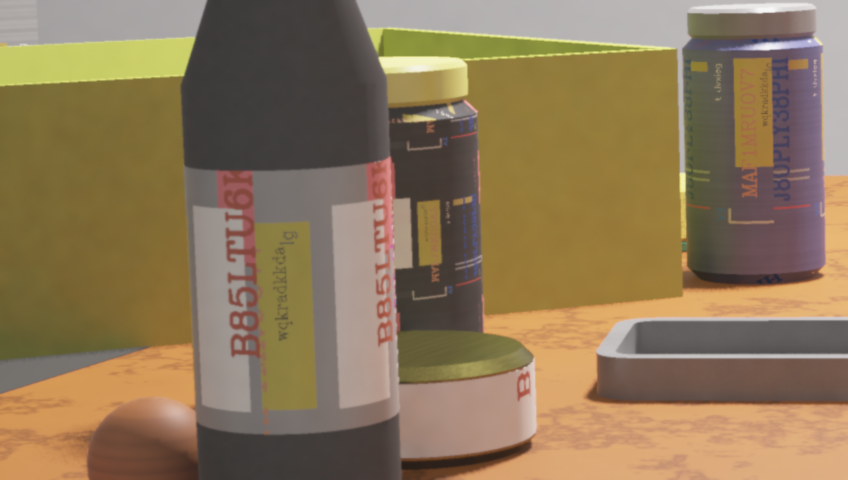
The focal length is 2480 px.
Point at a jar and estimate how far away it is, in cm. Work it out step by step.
Position in the image: (754, 143)
Edges: (684, 145), (823, 142)
Apparent span = sqrt((823 - 684)^2 + (145 - 142)^2) = 139 px
Real span ≈ 6.9 cm
Distance from the camera = focal length * real span / apparent span = 2480 * 6.9 / 139 = 123.1 cm
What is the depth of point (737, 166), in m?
1.217
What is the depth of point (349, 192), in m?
0.699
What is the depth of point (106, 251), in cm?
109.2
